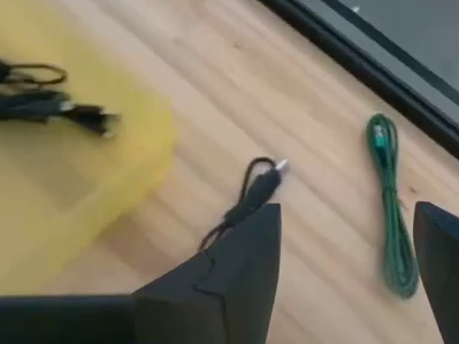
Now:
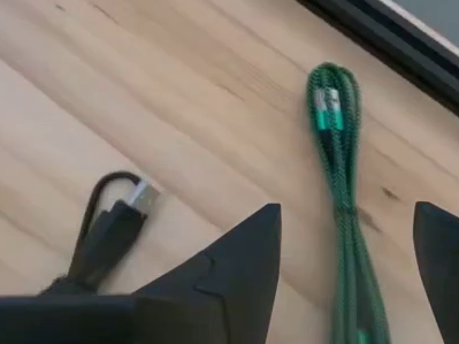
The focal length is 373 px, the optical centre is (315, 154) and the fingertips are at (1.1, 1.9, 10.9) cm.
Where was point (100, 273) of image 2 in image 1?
[255, 207]
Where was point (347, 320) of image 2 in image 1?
[394, 256]
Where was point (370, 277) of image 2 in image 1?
[406, 230]
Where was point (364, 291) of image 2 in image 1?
[403, 237]
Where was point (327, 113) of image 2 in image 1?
[381, 137]
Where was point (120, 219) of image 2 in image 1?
[269, 178]
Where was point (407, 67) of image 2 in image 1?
[420, 122]
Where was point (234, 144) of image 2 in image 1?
[325, 150]
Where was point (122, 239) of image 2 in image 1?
[268, 191]
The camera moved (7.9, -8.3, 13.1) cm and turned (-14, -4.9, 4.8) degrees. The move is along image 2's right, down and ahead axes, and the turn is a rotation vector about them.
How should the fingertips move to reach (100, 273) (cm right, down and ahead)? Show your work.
In image 1: (255, 207)
Lens distortion: small
Without the rotation = (255, 207) rotated by (14, 4.9, -4.8) degrees = (288, 119)
Disparity in x = 288 − 100 = 188 px
Pixels from centre = 288 − 315 = -27 px
Depth = (focal length × move right − pixels from centre × move ahead) ÷ disparity = (373 × 7.9 − (-27) × 13.1) ÷ 188 = (2946.7 − (-353.7)) ÷ 188 = 3300.4 ÷ 188 = 17.6 cm
Right of the camera = (x − centre x) × depth ÷ focal length = (100 − 315) × 17.6 ÷ 373 = -10.1 cm
Down from the camera = (y − centre y) × depth ÷ focal length = (273 − 154) × 17.6 ÷ 373 = 5.6 cm
From the fingertips = (right, down, depth) − fingertips = (-10.1, 5.6, 17.6) − (1.1, 1.9, 10.9) = (-11.2, 3.7, 6.7) cm
Between the fingers? no
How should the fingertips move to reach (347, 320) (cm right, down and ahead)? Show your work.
In image 1: (394, 256)
Lens distortion: small
Without the rotation = (394, 256) rotated by (14, 4.9, -4.8) degrees = (429, 156)
Disparity in y = 156 − 320 = -164 px
Pixels from centre = 156 − 154 = 2 px
Depth = (focal length × move down − pixels from centre × move ahead) ÷ disparity = (373 × (-8.3) − 2 × 13.1) ÷ (-164) = (-3095.9 − 26.2) ÷ (-164) = -3122.1 ÷ (-164) = 19.0 cm
Right of the camera = (x − centre x) × depth ÷ focal length = (347 − 315) × 19.0 ÷ 373 = 1.6 cm
Down from the camera = (y − centre y) × depth ÷ focal length = (320 − 154) × 19.0 ÷ 373 = 8.5 cm
From the fingertips = (right, down, depth) − fingertips = (1.6, 8.5, 19.0) − (1.1, 1.9, 10.9) = (0.5, 6.6, 8.1) cm
Between the fingers? no
